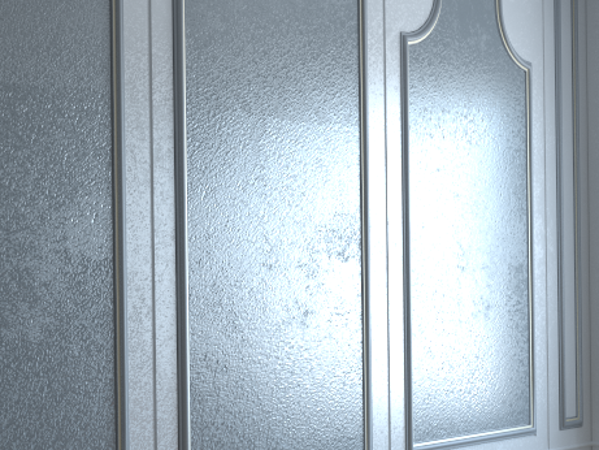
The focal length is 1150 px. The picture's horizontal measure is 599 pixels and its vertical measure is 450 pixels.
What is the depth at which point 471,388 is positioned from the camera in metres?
4.21

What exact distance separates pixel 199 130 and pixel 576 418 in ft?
7.49

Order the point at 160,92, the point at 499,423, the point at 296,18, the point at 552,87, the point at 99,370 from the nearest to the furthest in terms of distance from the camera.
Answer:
the point at 99,370
the point at 160,92
the point at 296,18
the point at 499,423
the point at 552,87

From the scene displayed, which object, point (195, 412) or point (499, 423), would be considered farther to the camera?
point (499, 423)

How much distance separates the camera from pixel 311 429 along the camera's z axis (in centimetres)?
357

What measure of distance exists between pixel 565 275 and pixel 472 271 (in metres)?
0.66

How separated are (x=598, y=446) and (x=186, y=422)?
89.8 inches

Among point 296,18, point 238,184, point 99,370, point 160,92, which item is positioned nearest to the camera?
point 99,370

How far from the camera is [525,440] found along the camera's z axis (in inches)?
176

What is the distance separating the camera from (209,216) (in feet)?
10.8

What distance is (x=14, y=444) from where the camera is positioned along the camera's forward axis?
2.77 m

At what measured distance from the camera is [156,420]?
3.11m

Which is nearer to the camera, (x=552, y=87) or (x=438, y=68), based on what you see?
(x=438, y=68)

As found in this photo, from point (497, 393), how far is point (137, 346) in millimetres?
1751

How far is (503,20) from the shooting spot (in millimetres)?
4449

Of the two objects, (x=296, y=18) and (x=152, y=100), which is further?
(x=296, y=18)

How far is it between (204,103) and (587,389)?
2347 mm

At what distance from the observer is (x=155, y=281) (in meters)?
3.14

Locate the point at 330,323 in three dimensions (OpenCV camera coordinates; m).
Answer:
(0.10, 0.31, 3.66)

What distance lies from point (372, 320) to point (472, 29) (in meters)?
1.21

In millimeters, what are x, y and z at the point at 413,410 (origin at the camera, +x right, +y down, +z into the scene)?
(391, 636, 3961)

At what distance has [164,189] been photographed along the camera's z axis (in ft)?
10.4

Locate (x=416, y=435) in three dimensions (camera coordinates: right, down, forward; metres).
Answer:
(0.40, 0.72, 3.97)
